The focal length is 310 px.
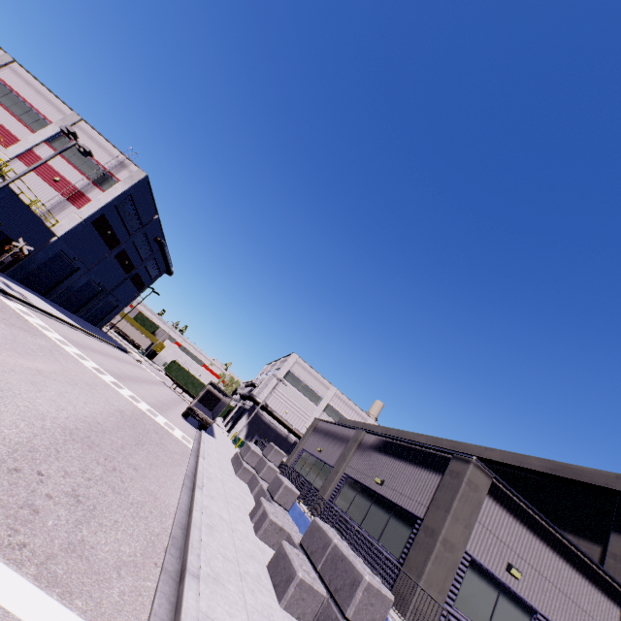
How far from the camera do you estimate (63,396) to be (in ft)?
35.7

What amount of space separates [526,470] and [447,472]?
9780 mm

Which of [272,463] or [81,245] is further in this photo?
[81,245]

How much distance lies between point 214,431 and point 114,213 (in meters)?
25.6

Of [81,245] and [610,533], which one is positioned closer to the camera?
[610,533]

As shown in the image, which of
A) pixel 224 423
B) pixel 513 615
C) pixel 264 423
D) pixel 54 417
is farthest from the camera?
pixel 224 423

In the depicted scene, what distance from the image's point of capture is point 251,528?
11.9m

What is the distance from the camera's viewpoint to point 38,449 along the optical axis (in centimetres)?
676

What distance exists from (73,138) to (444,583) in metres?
30.9

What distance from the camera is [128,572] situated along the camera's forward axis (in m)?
5.38

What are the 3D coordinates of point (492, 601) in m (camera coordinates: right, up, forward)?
(5.81, -9.28, 9.91)

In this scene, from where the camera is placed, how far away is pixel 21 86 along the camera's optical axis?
2964 centimetres

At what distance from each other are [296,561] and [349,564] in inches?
59.3

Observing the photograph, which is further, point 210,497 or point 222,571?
point 210,497

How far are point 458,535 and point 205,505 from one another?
27.0ft

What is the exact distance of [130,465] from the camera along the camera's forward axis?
31.8 feet

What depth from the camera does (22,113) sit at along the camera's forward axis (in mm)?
29219

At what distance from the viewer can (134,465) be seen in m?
9.92

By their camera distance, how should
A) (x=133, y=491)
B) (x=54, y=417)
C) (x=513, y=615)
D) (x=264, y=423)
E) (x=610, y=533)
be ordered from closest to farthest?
(x=133, y=491) → (x=54, y=417) → (x=513, y=615) → (x=610, y=533) → (x=264, y=423)

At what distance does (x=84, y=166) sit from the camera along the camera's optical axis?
1174 inches

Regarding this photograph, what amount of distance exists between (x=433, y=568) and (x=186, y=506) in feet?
25.3

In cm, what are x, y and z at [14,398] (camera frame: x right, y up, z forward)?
(-770, -228, 807)

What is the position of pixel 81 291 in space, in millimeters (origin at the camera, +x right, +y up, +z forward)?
(-27644, 2289, 37562)
